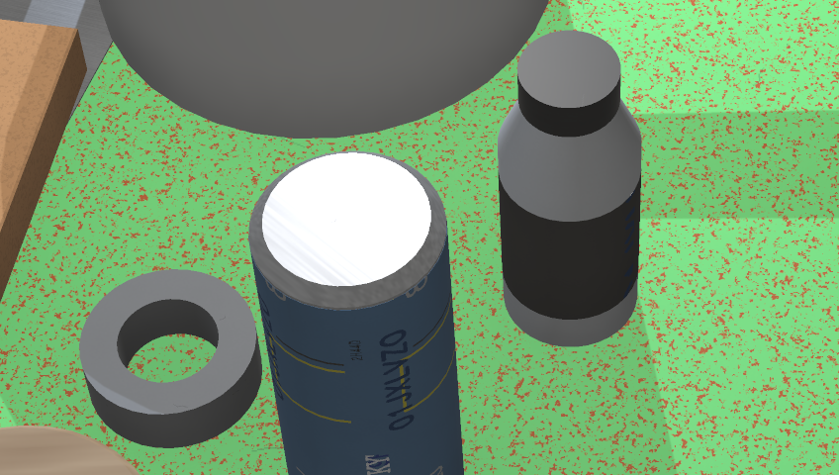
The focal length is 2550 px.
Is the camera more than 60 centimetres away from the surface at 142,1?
Yes.
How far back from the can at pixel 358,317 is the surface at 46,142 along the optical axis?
18.9 centimetres.
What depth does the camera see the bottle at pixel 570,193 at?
75.0 centimetres.
